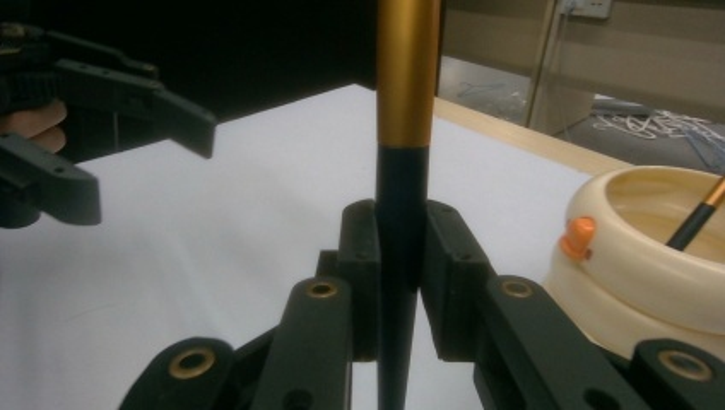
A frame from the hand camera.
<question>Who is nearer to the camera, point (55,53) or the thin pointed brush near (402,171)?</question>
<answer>The thin pointed brush near (402,171) is closer.</answer>
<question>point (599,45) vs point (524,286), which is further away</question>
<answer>That's point (599,45).</answer>
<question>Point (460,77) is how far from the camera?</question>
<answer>Point (460,77) sits about 233.5 cm away.</answer>
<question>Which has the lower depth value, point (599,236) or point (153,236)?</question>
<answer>Point (599,236) is closer.</answer>
